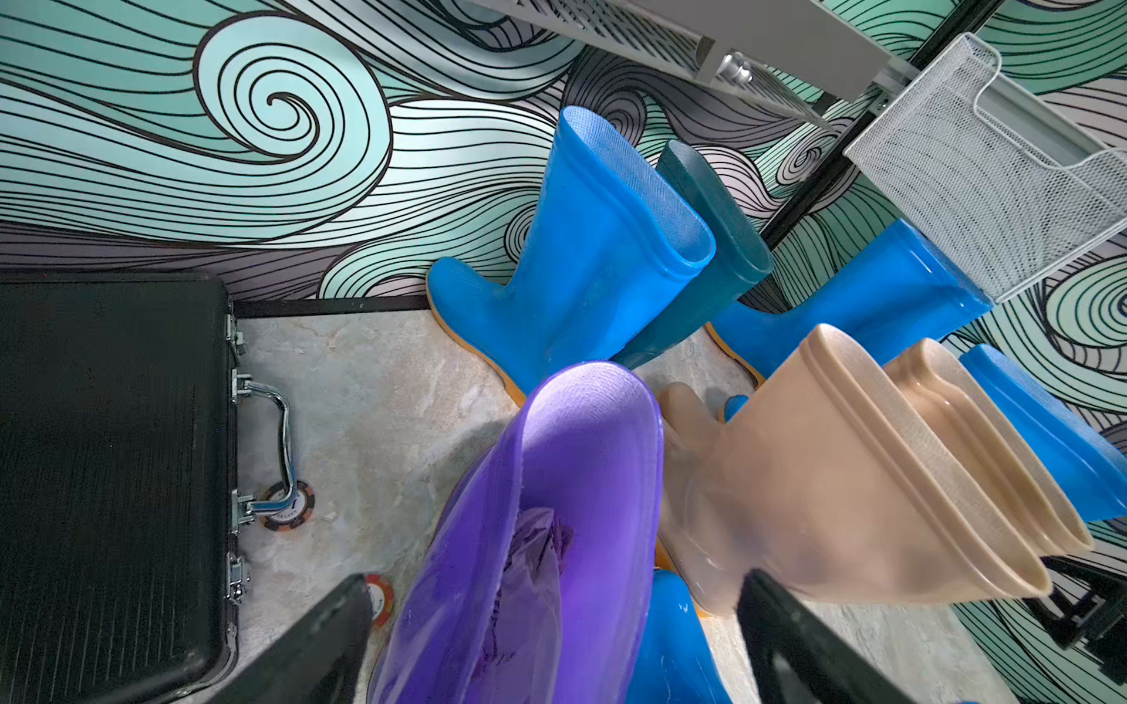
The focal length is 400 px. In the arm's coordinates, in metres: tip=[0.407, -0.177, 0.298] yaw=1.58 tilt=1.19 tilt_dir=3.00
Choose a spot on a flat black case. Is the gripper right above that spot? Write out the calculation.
Flat black case: at (110, 476)
Spot straight below the gripper: (429, 672)
Error right in the picture ≈ -0.222 m
Error up in the picture ≈ 0.087 m
Picture right, in the arm's axes = (cos(yaw), sin(yaw)) = (cos(1.58), sin(1.58)) = (-0.009, 1.000)
Picture up, in the arm's axes = (-sin(yaw), cos(yaw)) = (-1.000, -0.009)
Move = error right × picture right + error up × picture up = -0.222 × (-0.009, 1.000) + 0.087 × (-1.000, -0.009) = (-0.085, -0.223) m
New position = tip + move = (0.407, -0.177) + (-0.085, -0.223) = (0.322, -0.400) m
Distance to move = √((-0.085)² + (-0.223)²) = 0.239 m
Lined up (within 0.02 m)? 0.239 ≥ 0.02, so no
